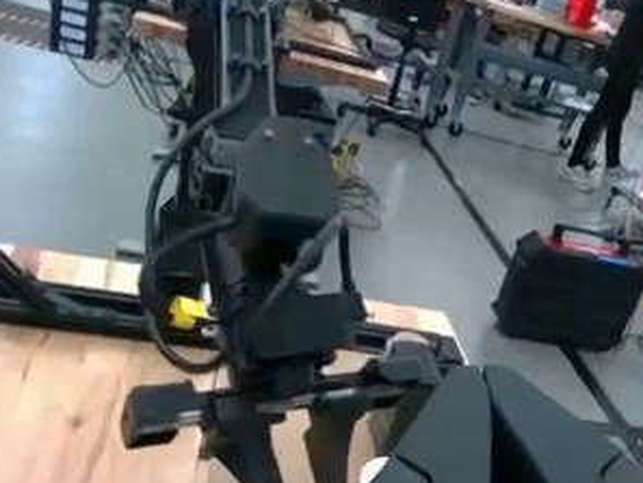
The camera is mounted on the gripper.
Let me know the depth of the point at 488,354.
Approximately 2.40 metres
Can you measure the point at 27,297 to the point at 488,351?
Approximately 1.87 metres
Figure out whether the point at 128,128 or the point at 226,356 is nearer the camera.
The point at 226,356
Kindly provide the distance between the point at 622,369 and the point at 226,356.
Approximately 2.43 metres
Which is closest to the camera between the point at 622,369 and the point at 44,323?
The point at 44,323
